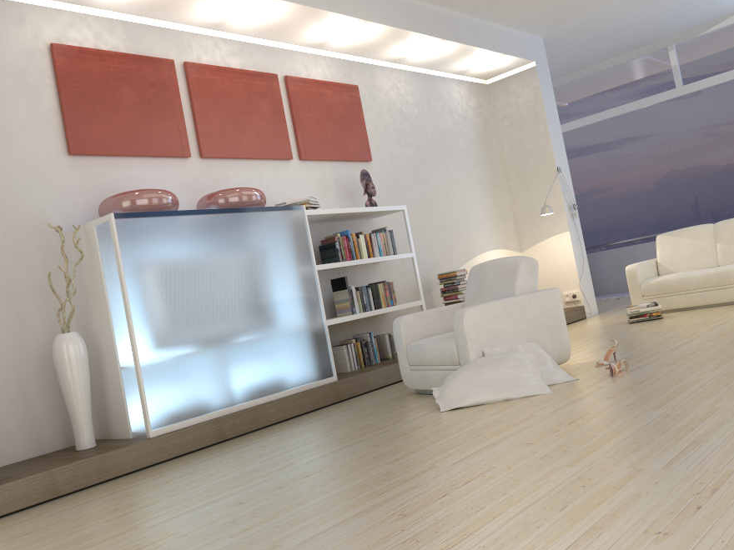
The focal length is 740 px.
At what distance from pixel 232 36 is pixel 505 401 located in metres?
4.01

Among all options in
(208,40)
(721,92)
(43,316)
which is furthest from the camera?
(721,92)

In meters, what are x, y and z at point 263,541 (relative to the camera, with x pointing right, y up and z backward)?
(-0.36, -0.92, -2.57)

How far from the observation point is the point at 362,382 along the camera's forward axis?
591cm

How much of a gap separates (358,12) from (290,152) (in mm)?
1393

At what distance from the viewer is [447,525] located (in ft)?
7.77

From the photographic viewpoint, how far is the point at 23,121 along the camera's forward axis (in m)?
4.92

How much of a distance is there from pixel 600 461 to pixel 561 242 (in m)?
6.65

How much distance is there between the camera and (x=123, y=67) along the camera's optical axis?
18.1 ft

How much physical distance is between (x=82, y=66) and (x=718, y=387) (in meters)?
4.58

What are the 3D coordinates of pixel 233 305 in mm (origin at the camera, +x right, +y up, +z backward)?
(-925, -210, -5116)

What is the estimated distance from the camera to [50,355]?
4.81 m

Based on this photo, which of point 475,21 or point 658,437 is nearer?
point 658,437

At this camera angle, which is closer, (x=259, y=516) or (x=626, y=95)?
(x=259, y=516)

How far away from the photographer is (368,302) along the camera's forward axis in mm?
6590

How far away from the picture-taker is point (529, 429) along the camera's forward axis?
11.6 ft

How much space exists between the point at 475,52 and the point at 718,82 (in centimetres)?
406

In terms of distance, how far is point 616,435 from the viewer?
3103 mm

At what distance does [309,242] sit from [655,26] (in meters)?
6.64

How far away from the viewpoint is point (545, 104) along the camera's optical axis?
9.15m

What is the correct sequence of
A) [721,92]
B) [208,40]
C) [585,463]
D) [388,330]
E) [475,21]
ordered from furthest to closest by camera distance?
[721,92] > [475,21] > [388,330] > [208,40] > [585,463]

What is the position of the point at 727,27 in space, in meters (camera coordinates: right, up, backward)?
(5.01, 3.43, -10.23)

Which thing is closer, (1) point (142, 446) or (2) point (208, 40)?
(1) point (142, 446)
